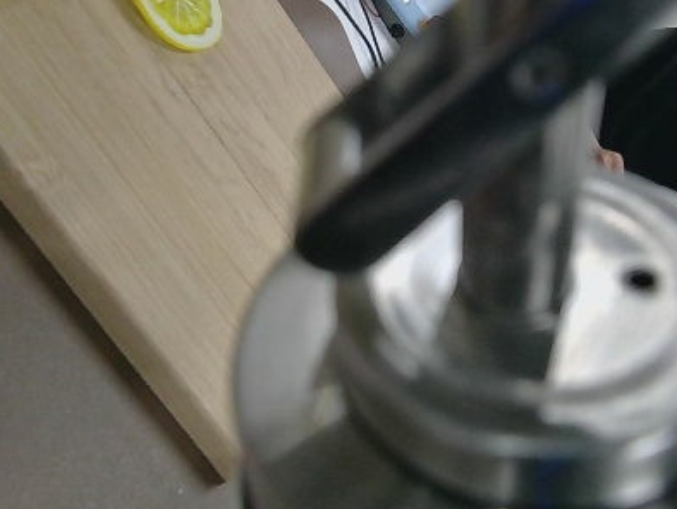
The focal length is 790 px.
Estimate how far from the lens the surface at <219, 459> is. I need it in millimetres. 330 millimetres
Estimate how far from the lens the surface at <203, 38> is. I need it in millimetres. 401 millimetres
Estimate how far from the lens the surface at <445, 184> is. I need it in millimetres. 95 millimetres
